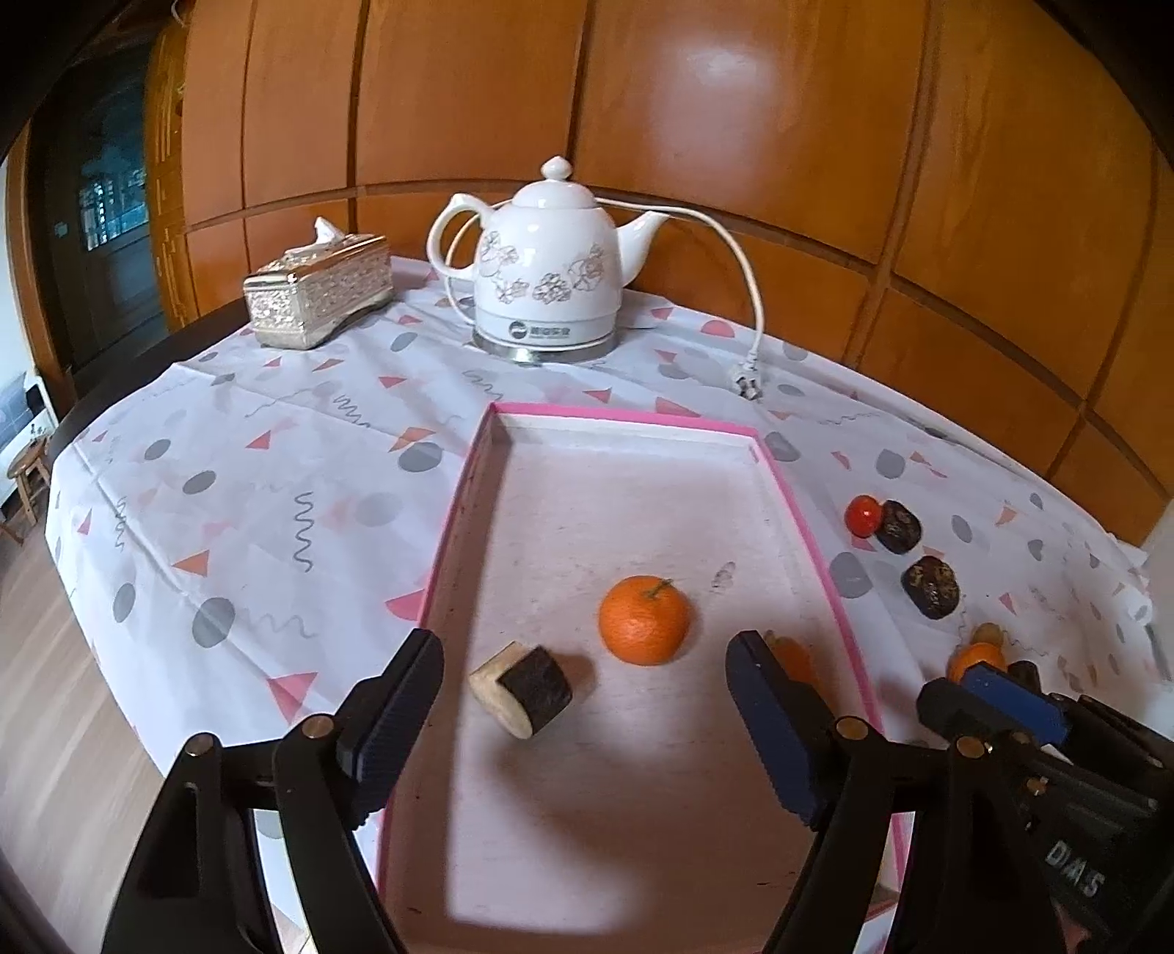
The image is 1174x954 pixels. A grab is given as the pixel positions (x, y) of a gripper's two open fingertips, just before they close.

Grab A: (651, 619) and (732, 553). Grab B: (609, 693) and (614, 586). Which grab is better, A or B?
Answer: B

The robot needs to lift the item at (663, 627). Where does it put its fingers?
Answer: [[575, 615], [700, 659]]

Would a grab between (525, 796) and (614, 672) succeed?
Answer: No

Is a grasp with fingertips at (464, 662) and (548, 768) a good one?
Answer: Yes

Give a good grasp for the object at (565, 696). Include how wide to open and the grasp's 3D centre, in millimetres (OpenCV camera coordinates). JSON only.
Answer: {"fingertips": [[476, 655], [575, 744]], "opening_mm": 55, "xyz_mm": [-24, 74, 167]}

